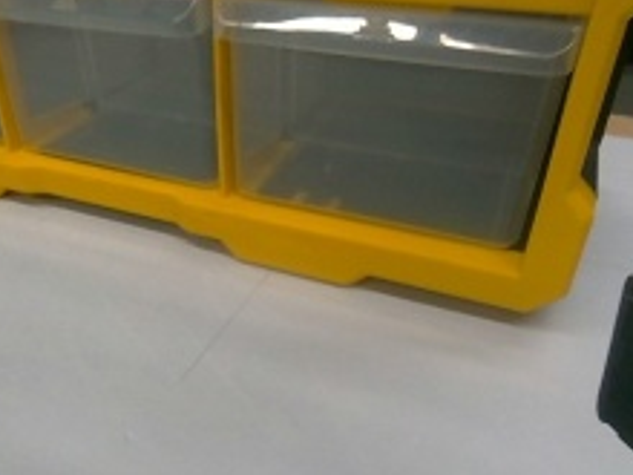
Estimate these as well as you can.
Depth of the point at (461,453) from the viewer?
about 18.8 centimeters

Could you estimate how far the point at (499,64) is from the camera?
about 19.5 centimeters

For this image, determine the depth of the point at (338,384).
about 21.0 centimeters

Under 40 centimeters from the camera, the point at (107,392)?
yes

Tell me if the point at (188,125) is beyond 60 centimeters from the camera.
no

